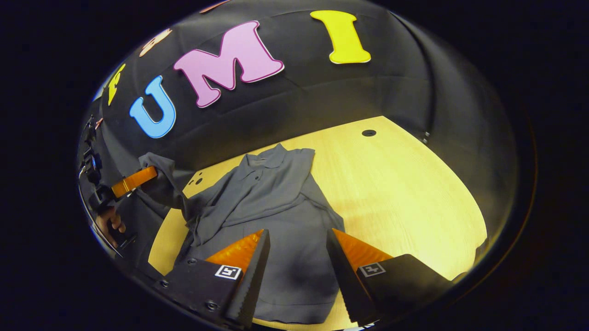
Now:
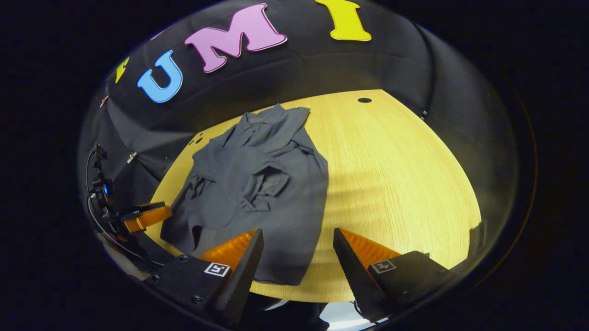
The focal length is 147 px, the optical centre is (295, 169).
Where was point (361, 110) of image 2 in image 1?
[367, 145]
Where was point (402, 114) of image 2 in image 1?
[411, 145]
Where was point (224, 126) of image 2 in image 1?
[224, 166]
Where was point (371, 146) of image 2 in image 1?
[386, 193]
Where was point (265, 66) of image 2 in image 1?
[262, 101]
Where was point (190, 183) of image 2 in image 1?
[194, 231]
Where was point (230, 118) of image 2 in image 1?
[230, 157]
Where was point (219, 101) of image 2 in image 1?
[216, 140]
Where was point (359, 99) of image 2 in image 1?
[363, 132]
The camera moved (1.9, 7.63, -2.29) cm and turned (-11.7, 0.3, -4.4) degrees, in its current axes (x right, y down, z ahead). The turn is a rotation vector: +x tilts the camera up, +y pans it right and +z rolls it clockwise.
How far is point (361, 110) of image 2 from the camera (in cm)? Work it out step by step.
In image 1: (367, 145)
Lens distortion: too large to triangulate
Estimated depth ≈ 42.4 cm
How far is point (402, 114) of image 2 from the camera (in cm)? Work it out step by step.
In image 1: (411, 145)
Lens distortion: too large to triangulate
Estimated depth ≈ 35.1 cm
